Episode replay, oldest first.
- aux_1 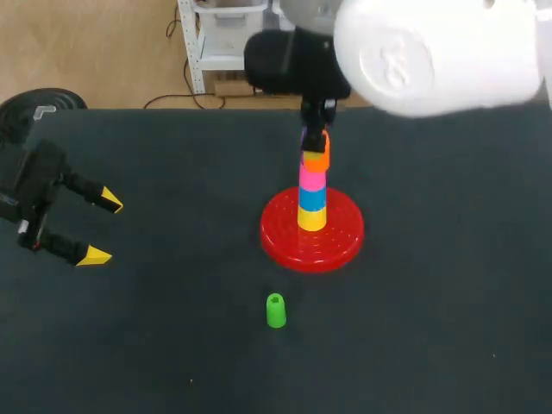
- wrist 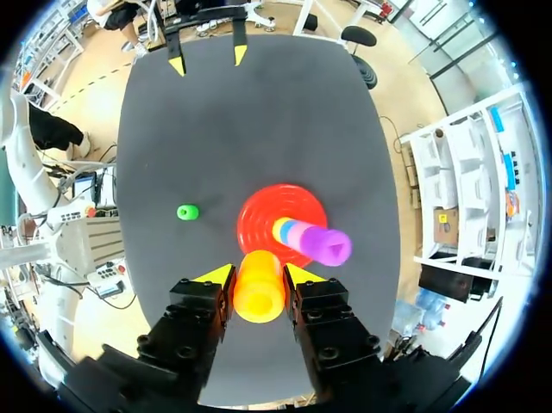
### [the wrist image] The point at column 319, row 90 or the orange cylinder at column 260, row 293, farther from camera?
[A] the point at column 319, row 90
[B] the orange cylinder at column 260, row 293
[A]

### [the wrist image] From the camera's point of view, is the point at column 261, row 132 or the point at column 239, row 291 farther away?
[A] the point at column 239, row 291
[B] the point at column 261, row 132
[B]

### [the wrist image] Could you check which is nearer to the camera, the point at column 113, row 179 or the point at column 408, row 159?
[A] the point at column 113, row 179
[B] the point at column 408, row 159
[A]

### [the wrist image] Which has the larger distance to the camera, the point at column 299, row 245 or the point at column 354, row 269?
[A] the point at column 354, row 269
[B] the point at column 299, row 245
[A]

